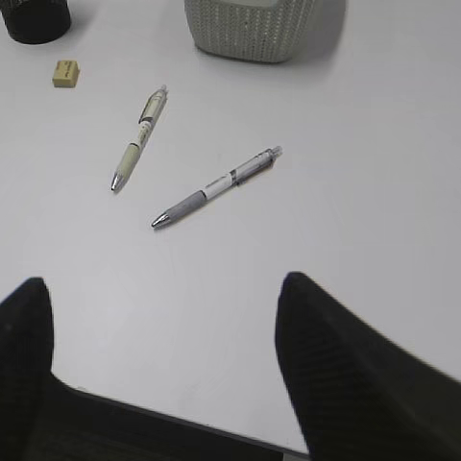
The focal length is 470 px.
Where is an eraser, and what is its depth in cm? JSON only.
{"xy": [67, 69], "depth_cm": 50.4}
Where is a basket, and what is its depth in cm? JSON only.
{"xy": [236, 29], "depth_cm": 48.0}
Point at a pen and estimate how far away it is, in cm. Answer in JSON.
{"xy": [266, 158], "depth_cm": 42.4}
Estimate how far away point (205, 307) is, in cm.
35.0
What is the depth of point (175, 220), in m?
0.397
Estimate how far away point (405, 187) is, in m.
0.409
